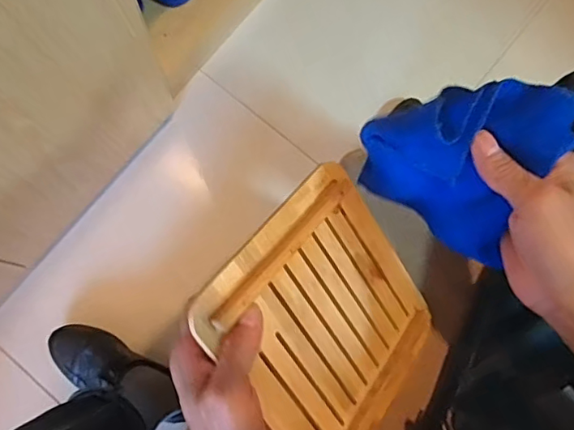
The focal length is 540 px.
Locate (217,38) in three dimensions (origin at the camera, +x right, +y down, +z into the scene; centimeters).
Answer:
(-13.7, -34.5, 103.6)

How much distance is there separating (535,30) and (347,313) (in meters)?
0.90

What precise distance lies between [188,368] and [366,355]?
0.16 m

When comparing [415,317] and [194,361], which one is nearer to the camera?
[194,361]

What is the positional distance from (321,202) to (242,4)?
758 mm

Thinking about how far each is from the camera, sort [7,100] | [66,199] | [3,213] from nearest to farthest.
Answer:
[7,100]
[3,213]
[66,199]

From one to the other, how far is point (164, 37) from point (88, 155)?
0.28 meters

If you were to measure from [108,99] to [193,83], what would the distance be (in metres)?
0.30

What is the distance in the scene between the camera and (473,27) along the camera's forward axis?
1.11 meters

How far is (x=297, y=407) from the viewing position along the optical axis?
1.271ft

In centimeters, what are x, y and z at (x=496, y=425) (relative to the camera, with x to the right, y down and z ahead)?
(15.5, 15.7, 41.2)

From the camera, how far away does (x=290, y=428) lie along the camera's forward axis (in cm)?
38.3

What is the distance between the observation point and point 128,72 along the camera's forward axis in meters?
0.72

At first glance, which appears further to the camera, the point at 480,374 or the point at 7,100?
the point at 7,100

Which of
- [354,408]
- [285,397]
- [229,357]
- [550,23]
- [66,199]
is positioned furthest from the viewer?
[550,23]

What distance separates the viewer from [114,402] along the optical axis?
70.6 centimetres

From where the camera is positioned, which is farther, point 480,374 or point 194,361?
point 480,374

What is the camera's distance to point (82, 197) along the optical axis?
34.48 inches

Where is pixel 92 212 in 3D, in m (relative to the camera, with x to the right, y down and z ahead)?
(-0.355, -0.005, 0.966)

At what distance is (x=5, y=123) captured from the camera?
22.47 inches

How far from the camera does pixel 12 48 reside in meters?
0.49

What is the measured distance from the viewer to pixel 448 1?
1123 mm

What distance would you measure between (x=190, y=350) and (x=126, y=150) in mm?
604
